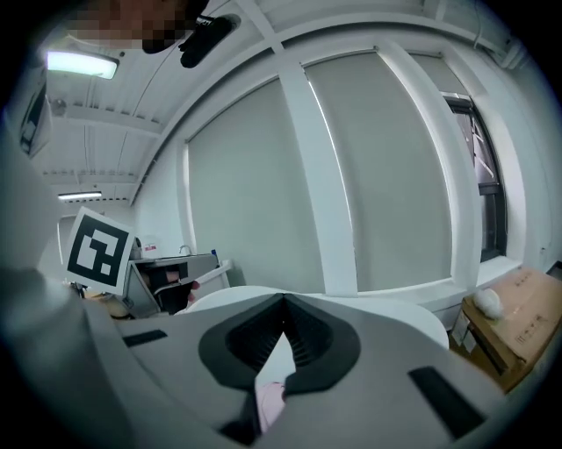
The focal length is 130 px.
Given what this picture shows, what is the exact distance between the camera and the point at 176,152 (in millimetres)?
1391

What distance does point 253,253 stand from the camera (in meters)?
1.201

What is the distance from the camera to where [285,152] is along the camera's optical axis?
0.985 m

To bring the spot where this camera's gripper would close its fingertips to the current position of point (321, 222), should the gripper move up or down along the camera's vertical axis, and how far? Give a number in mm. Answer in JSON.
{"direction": "up", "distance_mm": 85}

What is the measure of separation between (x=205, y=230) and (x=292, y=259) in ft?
3.642

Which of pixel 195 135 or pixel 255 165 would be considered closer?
pixel 255 165

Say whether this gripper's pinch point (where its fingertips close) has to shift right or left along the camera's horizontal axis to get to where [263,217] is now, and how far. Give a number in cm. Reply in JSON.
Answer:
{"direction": "left", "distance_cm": 16.3}

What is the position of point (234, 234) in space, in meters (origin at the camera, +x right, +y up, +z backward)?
(-0.497, -0.071, -1.274)

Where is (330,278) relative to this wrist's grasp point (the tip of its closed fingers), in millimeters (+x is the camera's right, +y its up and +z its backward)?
(307, -274, -683)

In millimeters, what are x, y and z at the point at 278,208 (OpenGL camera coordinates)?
(-39, 155, -1056)

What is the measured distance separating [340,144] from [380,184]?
399 millimetres

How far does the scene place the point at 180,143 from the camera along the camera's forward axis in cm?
143.4

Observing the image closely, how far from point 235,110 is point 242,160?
684 millimetres

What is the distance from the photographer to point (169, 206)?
153.8 centimetres

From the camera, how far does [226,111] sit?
120.2 centimetres

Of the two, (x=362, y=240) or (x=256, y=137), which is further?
(x=256, y=137)

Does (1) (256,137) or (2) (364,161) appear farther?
(1) (256,137)

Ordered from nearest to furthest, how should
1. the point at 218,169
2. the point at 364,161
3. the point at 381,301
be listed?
1. the point at 381,301
2. the point at 364,161
3. the point at 218,169

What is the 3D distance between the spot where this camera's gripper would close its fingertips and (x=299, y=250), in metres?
0.935

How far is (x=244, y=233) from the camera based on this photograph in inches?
48.01

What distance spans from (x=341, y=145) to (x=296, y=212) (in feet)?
1.972

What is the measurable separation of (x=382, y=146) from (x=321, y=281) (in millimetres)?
1094

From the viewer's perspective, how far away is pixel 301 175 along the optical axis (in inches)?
37.76

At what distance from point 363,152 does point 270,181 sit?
734 mm

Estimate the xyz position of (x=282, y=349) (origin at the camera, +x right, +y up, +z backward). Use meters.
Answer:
(-0.010, -0.876, -0.747)

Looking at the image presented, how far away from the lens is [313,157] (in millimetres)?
768

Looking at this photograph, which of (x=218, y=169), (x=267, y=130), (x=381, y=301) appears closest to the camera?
(x=381, y=301)
